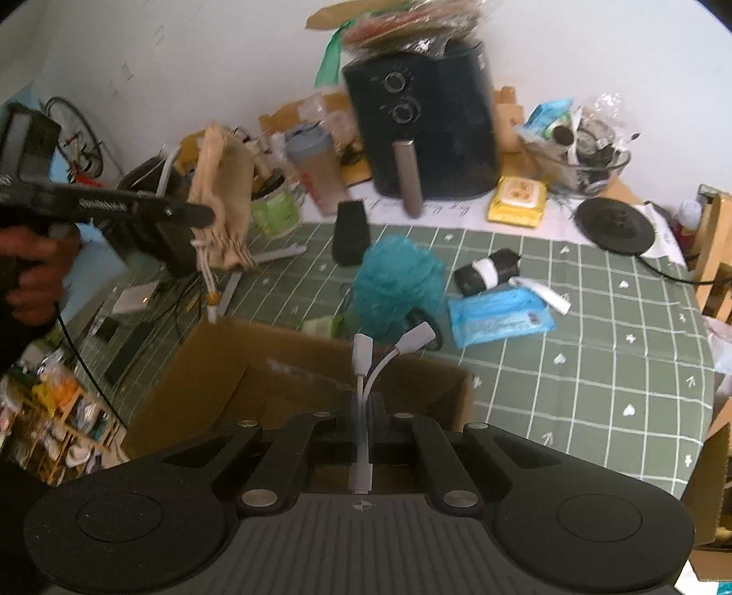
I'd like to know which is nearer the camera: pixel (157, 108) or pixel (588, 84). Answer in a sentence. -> Of pixel (157, 108) and pixel (588, 84), the camera is closer to pixel (588, 84).
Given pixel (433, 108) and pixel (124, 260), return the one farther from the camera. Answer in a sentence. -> Of pixel (433, 108) and pixel (124, 260), the one sitting further away is pixel (124, 260).
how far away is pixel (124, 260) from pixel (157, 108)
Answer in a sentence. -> The segment joining pixel (157, 108) and pixel (124, 260) has a length of 103.8 centimetres.
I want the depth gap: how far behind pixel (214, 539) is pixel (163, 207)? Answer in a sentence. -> Relative to pixel (214, 539), pixel (163, 207) is further back by 15.5 centimetres.
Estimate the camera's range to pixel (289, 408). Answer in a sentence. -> The depth of pixel (289, 408) is 39.8 centimetres.
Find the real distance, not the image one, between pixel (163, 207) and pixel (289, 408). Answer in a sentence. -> Measured point to point, pixel (163, 207) and pixel (289, 408) are 27.7 centimetres apart.
